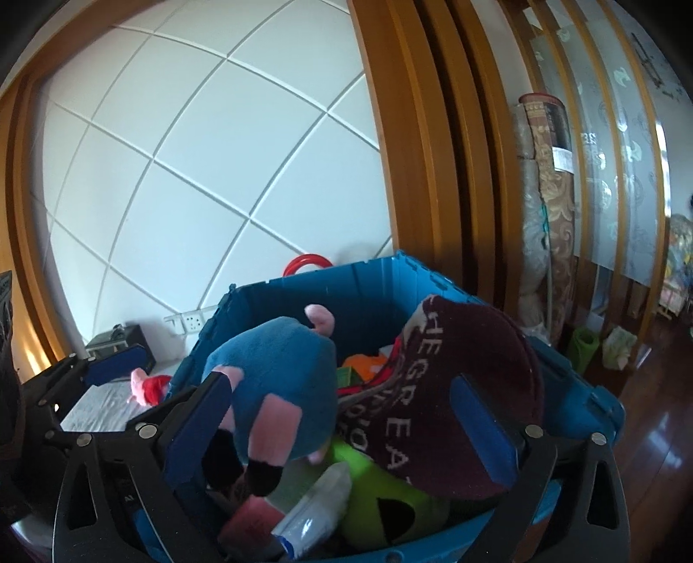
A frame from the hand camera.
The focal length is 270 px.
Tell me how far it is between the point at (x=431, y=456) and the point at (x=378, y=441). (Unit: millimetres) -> ~32 mm
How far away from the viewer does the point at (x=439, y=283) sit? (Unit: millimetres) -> ~399 mm
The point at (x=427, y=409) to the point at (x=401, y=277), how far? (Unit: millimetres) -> ~457 mm
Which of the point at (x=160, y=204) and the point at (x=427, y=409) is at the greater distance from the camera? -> The point at (x=160, y=204)
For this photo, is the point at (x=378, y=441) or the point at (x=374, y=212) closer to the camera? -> The point at (x=378, y=441)
